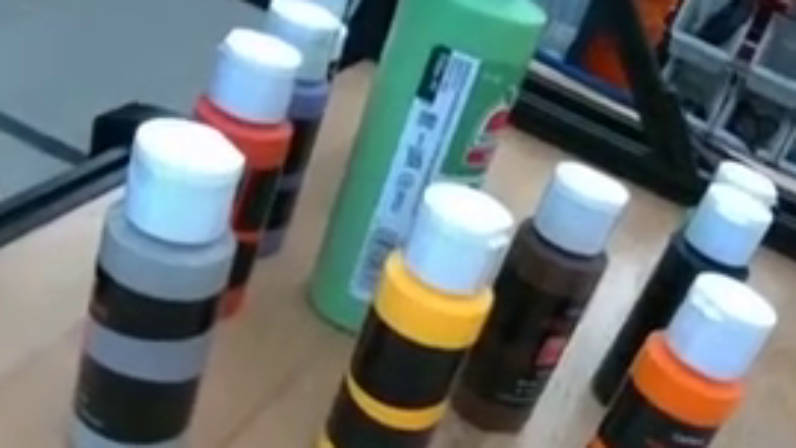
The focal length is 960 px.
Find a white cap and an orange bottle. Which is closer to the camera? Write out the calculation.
White cap: pixel (184, 157), depth ≈ 23.1 cm
Orange bottle: pixel (676, 405), depth ≈ 28.5 cm
Compare the depths: 23.1 < 28.5
Answer: white cap
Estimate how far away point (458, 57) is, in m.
0.312
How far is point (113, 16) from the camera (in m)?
2.710
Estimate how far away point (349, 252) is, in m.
0.356
